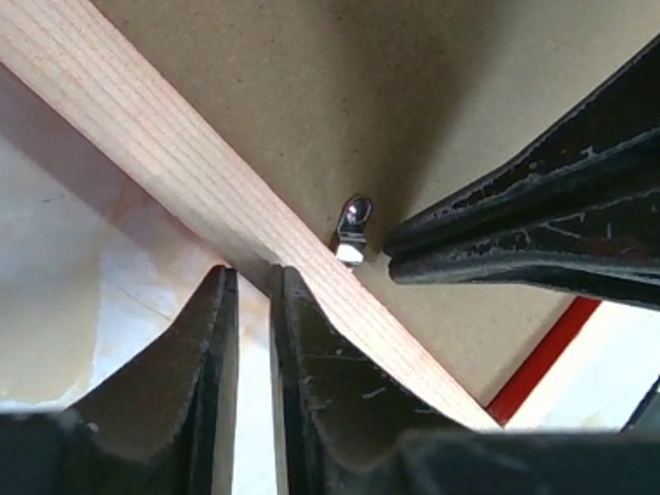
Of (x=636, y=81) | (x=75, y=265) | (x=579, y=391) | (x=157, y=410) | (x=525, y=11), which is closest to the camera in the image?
(x=157, y=410)

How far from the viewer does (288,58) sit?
0.143m

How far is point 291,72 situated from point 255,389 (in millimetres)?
82

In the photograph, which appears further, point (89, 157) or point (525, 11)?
point (525, 11)

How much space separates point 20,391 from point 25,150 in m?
0.051

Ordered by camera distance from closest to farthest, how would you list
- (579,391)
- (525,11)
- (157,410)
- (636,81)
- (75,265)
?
(157,410)
(636,81)
(75,265)
(525,11)
(579,391)

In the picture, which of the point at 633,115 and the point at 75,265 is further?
the point at 75,265

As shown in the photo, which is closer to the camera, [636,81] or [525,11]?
[636,81]

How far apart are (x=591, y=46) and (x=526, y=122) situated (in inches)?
1.02

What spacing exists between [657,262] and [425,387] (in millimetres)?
52

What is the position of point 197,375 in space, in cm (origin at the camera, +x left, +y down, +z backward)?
(1.7, 1.6, -9.4)

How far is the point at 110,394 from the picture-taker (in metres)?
0.085

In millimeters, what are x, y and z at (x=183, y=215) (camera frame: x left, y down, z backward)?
(26, -6, -132)

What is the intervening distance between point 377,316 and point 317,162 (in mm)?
43

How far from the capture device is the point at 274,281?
0.484 ft

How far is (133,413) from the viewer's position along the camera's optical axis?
3.11 inches

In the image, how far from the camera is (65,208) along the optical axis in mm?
139

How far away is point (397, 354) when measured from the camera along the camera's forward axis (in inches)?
7.56

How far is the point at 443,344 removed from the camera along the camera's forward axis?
0.697 feet

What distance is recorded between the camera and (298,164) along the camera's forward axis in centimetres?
15.5

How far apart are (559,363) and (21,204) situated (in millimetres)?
170

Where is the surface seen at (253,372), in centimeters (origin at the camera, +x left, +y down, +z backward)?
(1.9, 3.0, -18.4)

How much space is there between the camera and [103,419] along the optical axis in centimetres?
7.7
